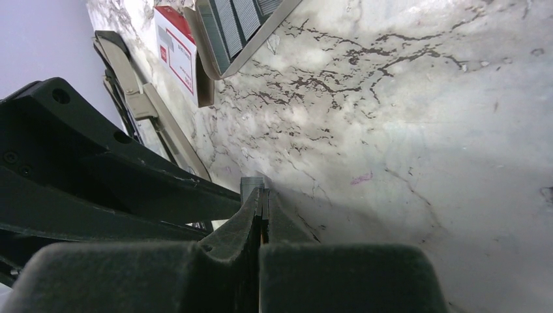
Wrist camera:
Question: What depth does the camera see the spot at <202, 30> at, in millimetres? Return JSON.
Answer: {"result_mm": 139}

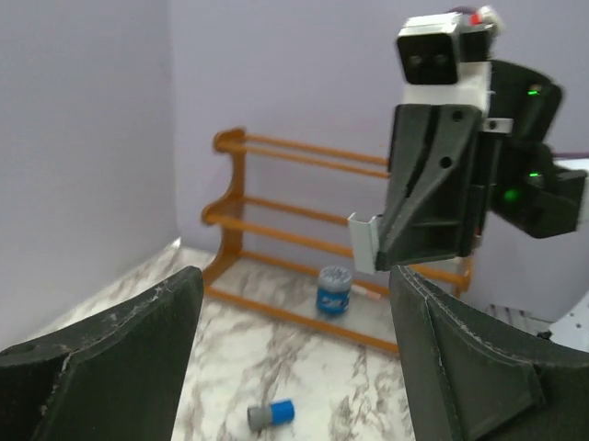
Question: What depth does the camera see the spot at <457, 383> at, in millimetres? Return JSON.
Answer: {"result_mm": 81}

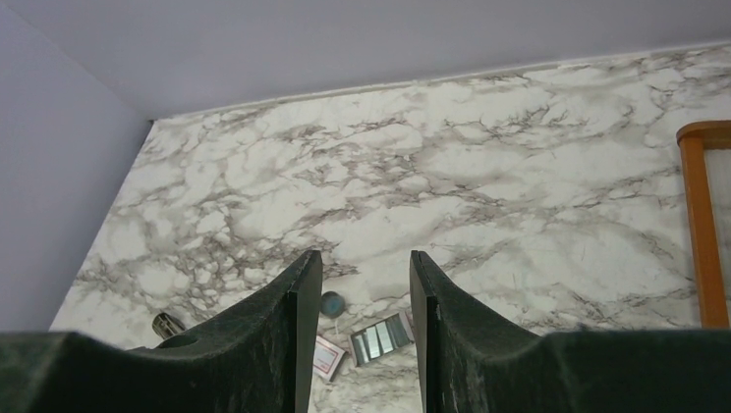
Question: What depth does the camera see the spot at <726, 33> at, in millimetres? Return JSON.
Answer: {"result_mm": 535}

